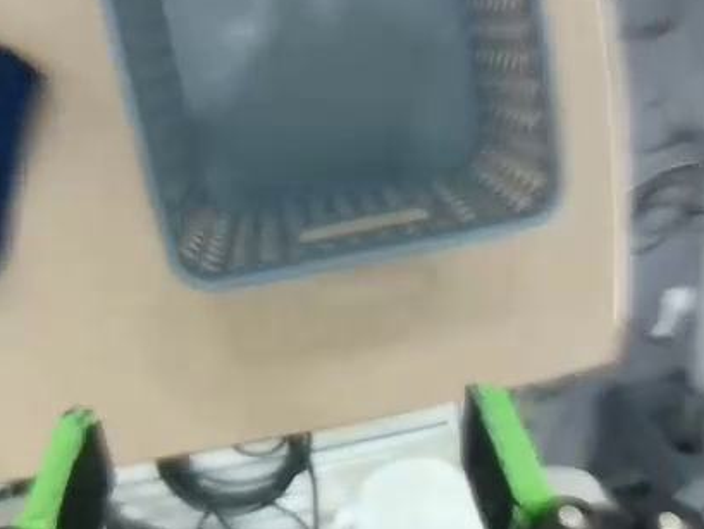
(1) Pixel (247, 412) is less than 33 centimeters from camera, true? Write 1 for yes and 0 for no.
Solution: 0
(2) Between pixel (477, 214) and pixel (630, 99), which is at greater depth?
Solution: pixel (630, 99)
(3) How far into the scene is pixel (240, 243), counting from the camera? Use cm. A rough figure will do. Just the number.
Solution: 38
